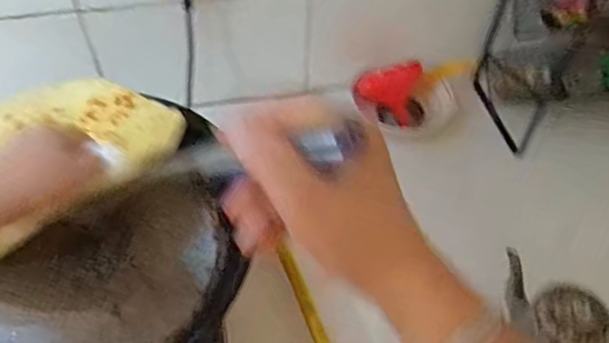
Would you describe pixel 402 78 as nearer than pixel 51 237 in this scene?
No

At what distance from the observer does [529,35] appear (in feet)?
2.698

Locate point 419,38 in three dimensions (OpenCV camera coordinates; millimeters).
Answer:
(193, -223, 894)

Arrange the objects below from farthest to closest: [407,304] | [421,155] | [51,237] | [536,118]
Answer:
[421,155], [536,118], [51,237], [407,304]

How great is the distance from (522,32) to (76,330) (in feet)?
2.440

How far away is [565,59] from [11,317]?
2.561 ft

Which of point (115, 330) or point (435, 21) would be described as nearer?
point (115, 330)

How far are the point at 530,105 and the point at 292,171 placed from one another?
0.686 m

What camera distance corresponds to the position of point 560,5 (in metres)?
0.782

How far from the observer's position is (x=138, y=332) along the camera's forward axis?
516 millimetres

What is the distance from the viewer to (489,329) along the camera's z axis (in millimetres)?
237

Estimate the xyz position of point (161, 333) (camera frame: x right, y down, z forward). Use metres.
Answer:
(-0.140, 0.158, 0.516)

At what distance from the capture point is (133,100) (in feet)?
2.091

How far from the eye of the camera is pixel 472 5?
0.856 m

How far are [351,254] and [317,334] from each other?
1.273 feet

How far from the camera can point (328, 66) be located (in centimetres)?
90.5

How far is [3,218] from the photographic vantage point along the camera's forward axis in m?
0.361

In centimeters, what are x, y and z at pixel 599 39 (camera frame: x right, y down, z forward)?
(40.8, -18.2, 74.1)

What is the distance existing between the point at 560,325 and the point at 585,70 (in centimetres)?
39.4

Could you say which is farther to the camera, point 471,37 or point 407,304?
point 471,37

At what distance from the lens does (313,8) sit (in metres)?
0.813

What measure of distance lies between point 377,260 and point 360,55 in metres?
0.707

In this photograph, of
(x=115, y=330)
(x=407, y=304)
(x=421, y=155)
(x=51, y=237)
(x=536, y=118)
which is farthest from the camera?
(x=421, y=155)
